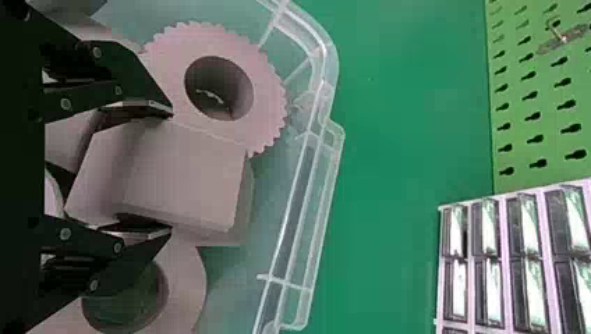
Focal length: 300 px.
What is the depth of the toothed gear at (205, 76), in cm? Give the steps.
Physical size ≈ 10.2 cm
Endpoints: (146, 49), (285, 114)
Apparent size = √((285 - 146)² + (114 - 49)²) = 153 px
Distance = focal length × physical size / apparent size = 300 × 10.2 / 153 = 20.0 cm
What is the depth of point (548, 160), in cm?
49.7
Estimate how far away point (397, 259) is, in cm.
39.4
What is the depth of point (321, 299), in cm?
32.5
